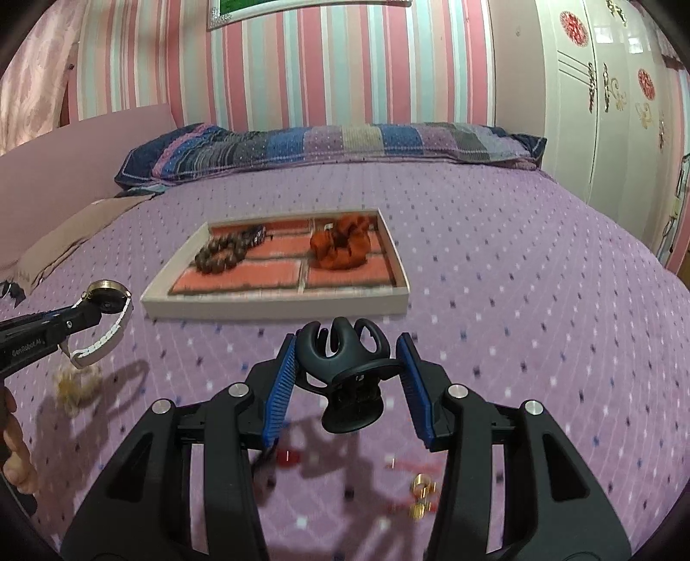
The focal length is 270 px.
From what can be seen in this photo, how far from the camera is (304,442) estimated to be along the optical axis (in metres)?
0.17

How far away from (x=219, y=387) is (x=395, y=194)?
1.840 ft

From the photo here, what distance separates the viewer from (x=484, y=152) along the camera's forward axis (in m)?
0.99

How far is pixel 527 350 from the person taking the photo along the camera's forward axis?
21.8 centimetres

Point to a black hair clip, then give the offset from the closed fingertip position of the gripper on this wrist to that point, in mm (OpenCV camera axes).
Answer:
[346, 363], offset (0, 0, -23)

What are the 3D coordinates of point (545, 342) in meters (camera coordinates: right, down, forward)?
(0.218, 0.073, 0.220)

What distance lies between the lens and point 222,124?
1.51 m

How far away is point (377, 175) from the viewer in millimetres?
827

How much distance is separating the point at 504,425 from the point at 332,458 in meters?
0.14

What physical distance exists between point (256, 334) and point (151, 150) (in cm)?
152.6

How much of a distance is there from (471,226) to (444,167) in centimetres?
56.2

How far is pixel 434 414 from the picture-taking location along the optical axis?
0.06 m

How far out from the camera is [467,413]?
60 millimetres

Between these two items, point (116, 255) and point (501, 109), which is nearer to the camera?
point (116, 255)

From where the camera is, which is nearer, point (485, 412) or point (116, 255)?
point (485, 412)

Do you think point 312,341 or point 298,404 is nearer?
point 312,341

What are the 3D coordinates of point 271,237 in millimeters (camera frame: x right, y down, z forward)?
(-129, -66, 458)

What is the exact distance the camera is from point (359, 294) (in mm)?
268
